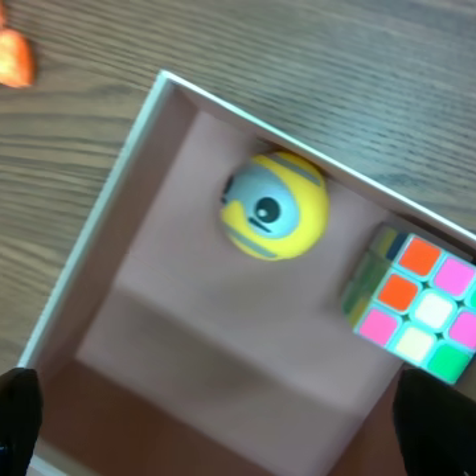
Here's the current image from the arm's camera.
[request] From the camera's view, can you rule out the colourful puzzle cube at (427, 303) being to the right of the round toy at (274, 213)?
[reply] No
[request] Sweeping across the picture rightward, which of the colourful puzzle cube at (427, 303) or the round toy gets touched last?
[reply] The colourful puzzle cube
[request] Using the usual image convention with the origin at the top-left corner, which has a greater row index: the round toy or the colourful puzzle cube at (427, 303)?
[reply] The colourful puzzle cube
